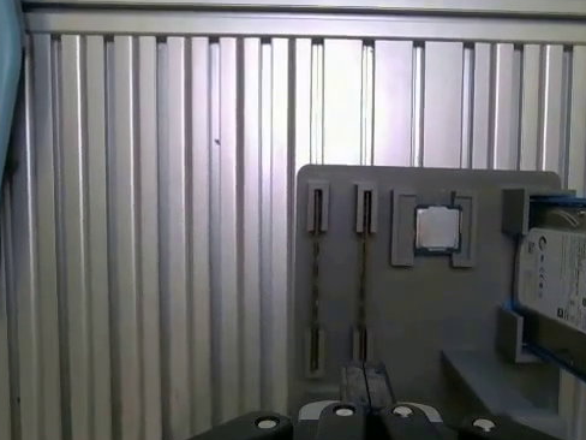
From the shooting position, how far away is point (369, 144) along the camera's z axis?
14.50 inches

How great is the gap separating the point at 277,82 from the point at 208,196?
103mm

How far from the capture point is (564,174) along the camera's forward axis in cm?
36.3

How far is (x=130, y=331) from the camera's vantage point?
38.4 cm

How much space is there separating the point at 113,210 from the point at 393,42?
10.02 inches

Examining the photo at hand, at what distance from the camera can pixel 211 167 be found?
37.7 centimetres

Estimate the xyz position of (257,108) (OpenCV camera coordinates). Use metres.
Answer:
(-0.027, -0.086, 0.371)

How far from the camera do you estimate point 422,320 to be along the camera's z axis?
0.36 m

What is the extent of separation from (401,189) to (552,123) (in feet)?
0.44

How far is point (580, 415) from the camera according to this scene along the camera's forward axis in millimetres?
371

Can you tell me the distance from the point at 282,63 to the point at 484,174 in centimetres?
17.8

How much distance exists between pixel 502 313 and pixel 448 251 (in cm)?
6.4

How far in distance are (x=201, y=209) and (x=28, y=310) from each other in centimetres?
15.9

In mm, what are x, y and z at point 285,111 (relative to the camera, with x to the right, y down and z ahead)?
(-6, -84, 370)

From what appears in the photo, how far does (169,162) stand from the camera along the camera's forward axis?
376mm

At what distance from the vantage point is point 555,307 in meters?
0.29

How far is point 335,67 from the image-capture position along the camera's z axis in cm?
36.7

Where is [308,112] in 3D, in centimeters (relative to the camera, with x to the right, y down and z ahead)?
(1.2, -8.3, 36.9)

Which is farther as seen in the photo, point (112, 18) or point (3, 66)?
point (112, 18)
